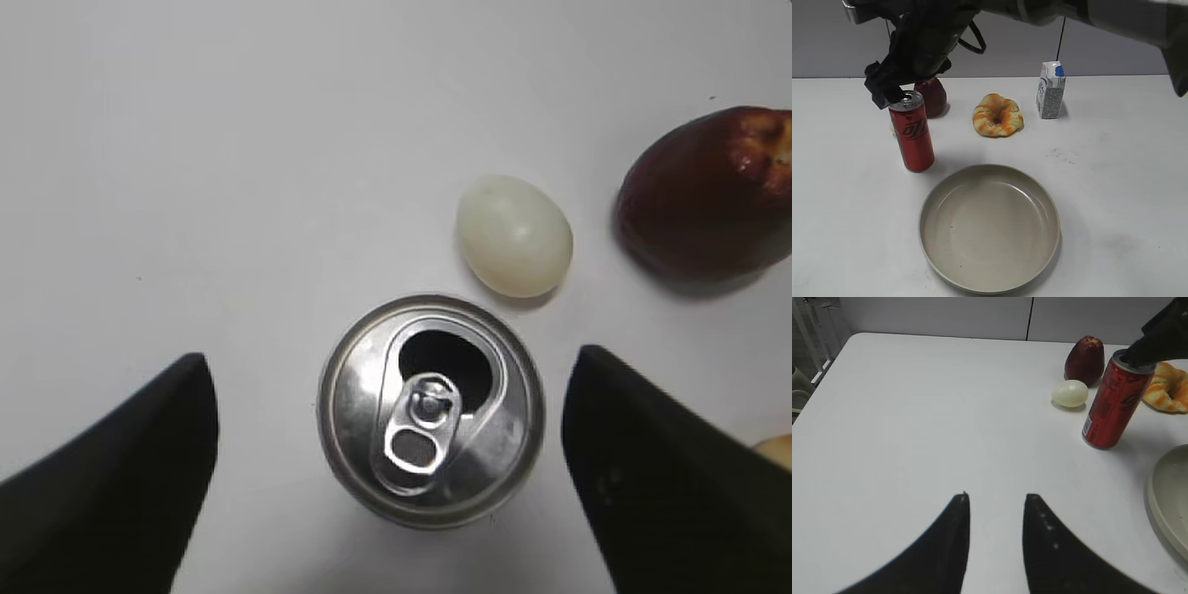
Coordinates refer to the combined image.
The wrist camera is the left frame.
From the small pale egg at (514, 236) to the dark red apple at (708, 190) it is 67 mm.
Going straight from point (190, 478) to point (565, 208) covers 209 mm.
From the viewpoint of this photo, point (645, 25) is 288 mm away.
The scene depth at the dark red apple at (708, 190) is 211 mm.
The range from the camera to point (565, 208) is 271 mm.
